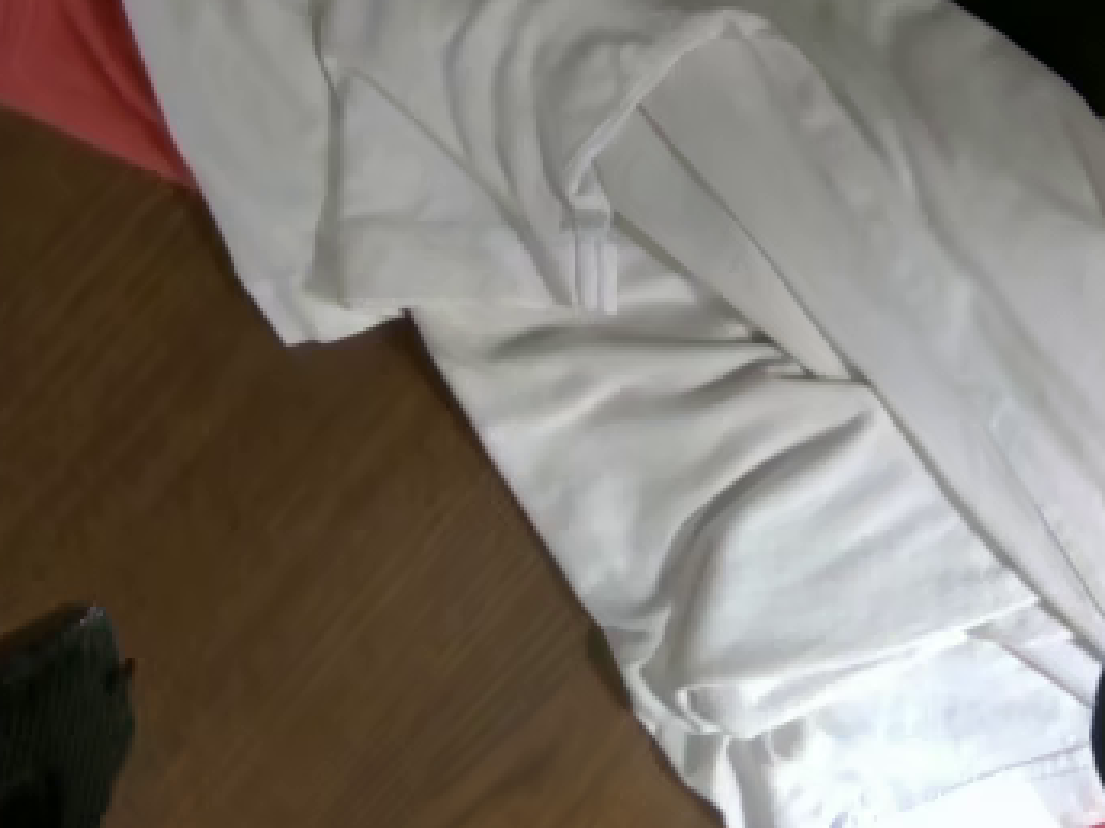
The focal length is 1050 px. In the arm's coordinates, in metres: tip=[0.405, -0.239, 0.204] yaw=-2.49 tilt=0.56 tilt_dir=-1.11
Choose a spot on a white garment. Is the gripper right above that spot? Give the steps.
White garment: pixel (515, 33)
Going straight down, the gripper lands at: (527, 487)
Gap right in the picture ≈ -0.007 m
Gap up in the picture ≈ 0.120 m
Picture right, in the arm's axes = (cos(yaw), sin(yaw)) = (cos(-2.49), sin(-2.49)) = (-0.795, -0.606)
Picture up, in the arm's axes = (-sin(yaw), cos(yaw)) = (0.606, -0.795)
Move = gap right × picture right + gap up × picture up = -0.007 × (-0.795, -0.606) + 0.120 × (0.606, -0.795) = (0.078, -0.091) m
Goal = tip + move = (0.405, -0.239) + (0.078, -0.091) = (0.483, -0.330) m
Length of the move = √(0.078² + (-0.091)²) = 0.120 m
Lined up (within 0.02 m)? 0.120 ≥ 0.02, so no
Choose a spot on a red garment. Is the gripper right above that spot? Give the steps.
Red garment: pixel (36, 40)
Going straight down, the gripper lands at: (527, 487)
Gap right in the picture ≈ -0.139 m
Gap up in the picture ≈ 0.123 m
Picture right, in the arm's axes = (cos(yaw), sin(yaw)) = (cos(-2.49), sin(-2.49)) = (-0.795, -0.606)
Picture up, in the arm's axes = (-sin(yaw), cos(yaw)) = (0.606, -0.795)
Move = gap right × picture right + gap up × picture up = -0.139 × (-0.795, -0.606) + 0.123 × (0.606, -0.795) = (0.185, -0.014) m
Goal = tip + move = (0.405, -0.239) + (0.185, -0.014) = (0.590, -0.253) m
Length of the move = √(0.185² + (-0.014)²) = 0.186 m
Lined up (within 0.02 m)? 0.186 ≥ 0.02, so no
